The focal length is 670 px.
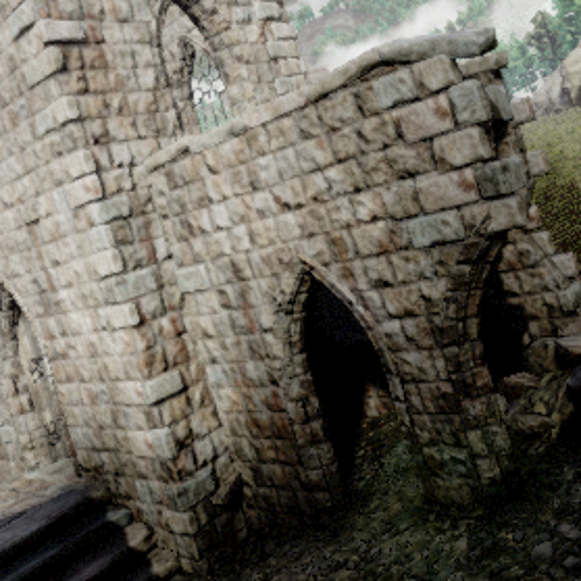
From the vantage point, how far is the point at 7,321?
45.2 ft

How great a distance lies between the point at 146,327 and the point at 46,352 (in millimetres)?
2998

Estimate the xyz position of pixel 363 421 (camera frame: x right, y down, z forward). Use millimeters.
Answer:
(1416, 2459, 13629)

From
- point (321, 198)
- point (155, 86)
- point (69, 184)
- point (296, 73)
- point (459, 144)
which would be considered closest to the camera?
point (459, 144)

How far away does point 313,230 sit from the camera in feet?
29.5

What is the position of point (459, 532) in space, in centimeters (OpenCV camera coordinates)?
(196, 274, 833)

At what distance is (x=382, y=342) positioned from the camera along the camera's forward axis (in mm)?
8683

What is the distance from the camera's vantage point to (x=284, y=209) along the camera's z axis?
9218 millimetres

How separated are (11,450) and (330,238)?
9.72 m

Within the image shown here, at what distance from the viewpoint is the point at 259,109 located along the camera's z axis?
29.3 ft

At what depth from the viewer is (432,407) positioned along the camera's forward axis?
8.59m

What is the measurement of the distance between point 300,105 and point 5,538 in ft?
27.4

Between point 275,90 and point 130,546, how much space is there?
8723 millimetres

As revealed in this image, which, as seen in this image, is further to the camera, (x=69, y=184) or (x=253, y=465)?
(x=253, y=465)

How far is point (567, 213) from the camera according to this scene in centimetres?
1637

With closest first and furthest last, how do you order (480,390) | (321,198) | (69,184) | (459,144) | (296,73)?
(459,144), (480,390), (321,198), (69,184), (296,73)

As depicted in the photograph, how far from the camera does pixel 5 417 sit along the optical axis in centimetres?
1465

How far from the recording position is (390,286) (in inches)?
332

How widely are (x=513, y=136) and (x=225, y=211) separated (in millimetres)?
4570

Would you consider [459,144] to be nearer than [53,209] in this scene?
Yes

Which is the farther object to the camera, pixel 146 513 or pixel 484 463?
pixel 146 513

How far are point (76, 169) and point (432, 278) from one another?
18.9 ft

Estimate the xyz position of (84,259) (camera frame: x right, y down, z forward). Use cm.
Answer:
(-337, -57, 1088)
